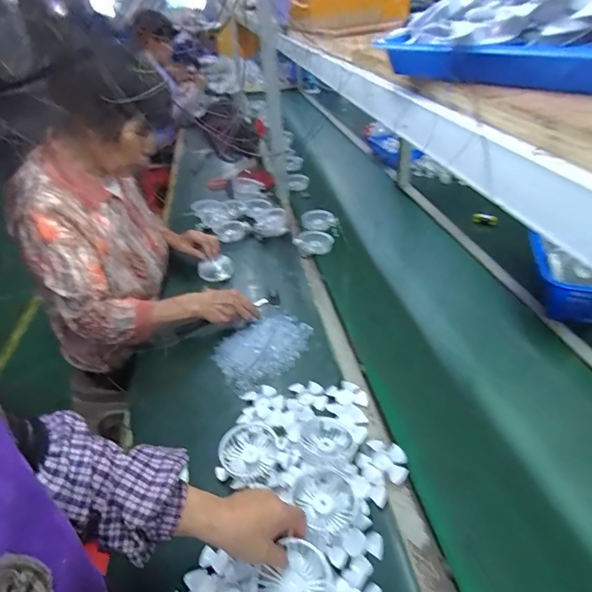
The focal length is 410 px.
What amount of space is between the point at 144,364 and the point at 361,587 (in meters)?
0.622

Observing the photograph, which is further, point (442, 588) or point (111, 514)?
point (442, 588)

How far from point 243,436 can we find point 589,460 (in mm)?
558

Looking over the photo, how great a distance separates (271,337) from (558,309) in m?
0.660

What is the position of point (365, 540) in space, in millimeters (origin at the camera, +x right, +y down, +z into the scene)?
(94, 334, 554)

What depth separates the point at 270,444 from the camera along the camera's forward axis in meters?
0.696

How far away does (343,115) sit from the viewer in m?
2.552

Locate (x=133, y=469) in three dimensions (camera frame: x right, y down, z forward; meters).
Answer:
(-0.168, 0.179, 0.420)

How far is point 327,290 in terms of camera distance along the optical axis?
1078 mm

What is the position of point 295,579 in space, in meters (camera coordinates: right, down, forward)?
(-0.001, 0.348, 0.498)

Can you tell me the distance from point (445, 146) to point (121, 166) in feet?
2.546

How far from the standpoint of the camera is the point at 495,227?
1271 mm

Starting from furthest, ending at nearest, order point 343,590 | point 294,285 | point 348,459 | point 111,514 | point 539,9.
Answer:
point 294,285 > point 348,459 > point 343,590 > point 111,514 > point 539,9

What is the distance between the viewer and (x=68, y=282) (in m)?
0.842

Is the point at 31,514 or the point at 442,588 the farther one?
the point at 442,588

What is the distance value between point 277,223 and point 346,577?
1.036m

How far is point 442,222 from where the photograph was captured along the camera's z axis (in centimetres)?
135.6

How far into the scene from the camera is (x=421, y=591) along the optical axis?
51.4 centimetres

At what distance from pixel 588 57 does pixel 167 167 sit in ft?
4.973

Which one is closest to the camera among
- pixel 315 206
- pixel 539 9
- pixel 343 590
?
pixel 539 9

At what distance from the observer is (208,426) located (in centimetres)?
75.9

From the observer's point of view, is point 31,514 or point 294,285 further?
point 294,285

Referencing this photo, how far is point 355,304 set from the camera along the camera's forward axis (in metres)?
1.025
